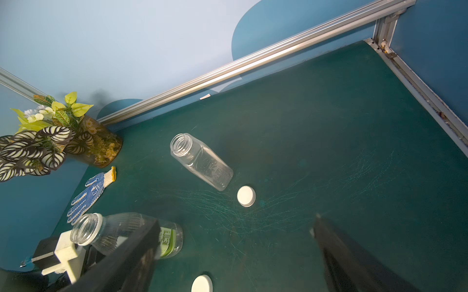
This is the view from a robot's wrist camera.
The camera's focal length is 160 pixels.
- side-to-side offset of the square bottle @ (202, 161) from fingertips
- 2.7 inches to the left to line up with the square bottle @ (202, 161).
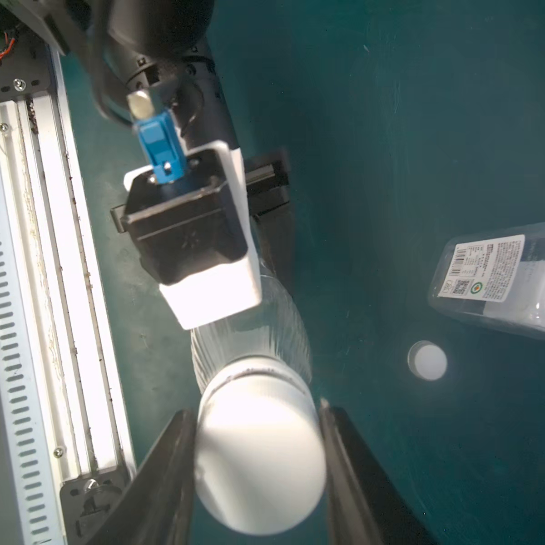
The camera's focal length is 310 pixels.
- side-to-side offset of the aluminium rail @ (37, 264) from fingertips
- 10.0 inches to the left to line up with the aluminium rail @ (37, 264).
